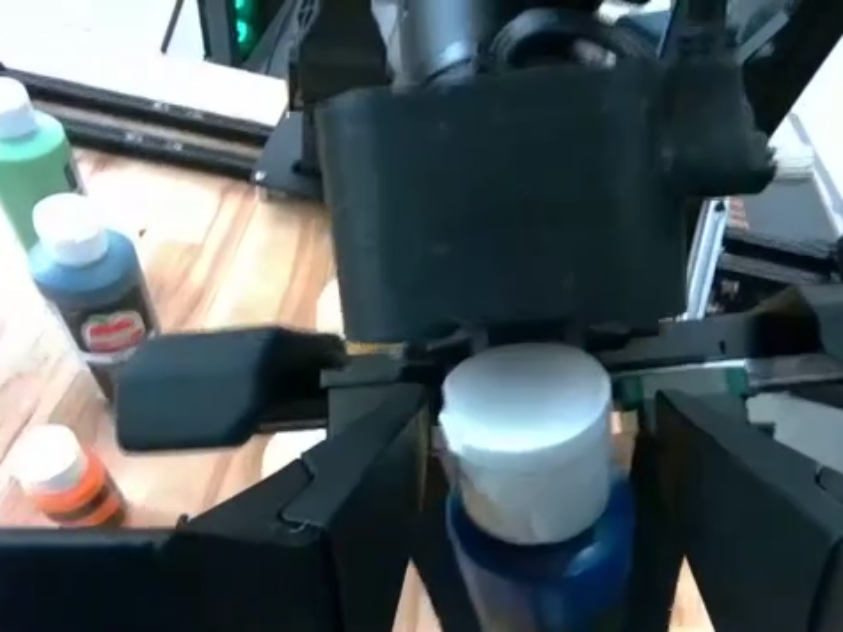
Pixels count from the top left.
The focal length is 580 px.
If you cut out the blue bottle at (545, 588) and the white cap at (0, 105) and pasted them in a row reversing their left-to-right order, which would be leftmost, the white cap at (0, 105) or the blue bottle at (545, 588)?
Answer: The blue bottle.
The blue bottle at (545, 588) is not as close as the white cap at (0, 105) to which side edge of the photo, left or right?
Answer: Left.
